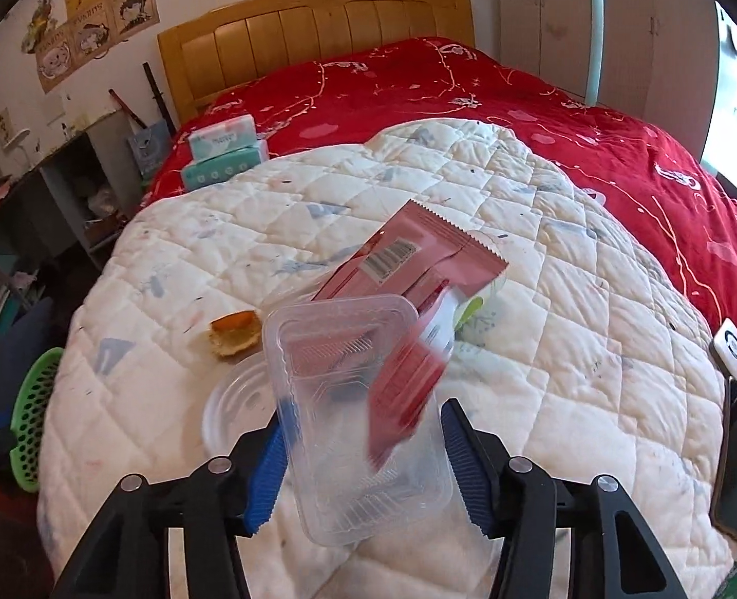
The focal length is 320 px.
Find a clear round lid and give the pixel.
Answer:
(234, 402)

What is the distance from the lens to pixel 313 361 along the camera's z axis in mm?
118

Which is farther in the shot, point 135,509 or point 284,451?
point 284,451

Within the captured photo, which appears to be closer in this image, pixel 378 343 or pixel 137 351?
pixel 378 343

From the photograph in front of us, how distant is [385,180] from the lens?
405 mm

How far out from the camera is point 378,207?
1.161ft

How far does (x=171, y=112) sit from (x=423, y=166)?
1.68 metres

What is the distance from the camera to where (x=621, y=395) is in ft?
0.55

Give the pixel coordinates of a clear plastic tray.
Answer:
(363,417)

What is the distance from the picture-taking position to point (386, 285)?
0.17 metres

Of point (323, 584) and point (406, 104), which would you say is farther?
point (406, 104)

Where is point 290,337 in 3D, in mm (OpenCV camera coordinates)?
(-30, 14, 116)

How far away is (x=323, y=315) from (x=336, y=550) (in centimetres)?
12.3

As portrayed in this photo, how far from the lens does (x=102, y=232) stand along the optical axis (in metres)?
1.22

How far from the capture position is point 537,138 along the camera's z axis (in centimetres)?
57.6

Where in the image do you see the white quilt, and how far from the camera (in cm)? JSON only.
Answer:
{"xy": [548, 361], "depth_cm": 20.0}

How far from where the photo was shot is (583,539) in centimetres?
4.5

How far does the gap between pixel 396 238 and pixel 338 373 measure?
0.307ft

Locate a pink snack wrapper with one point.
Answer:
(409,294)

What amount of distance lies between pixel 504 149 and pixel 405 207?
41.8 centimetres

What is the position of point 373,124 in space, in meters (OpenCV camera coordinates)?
(0.011, -0.385, 0.617)
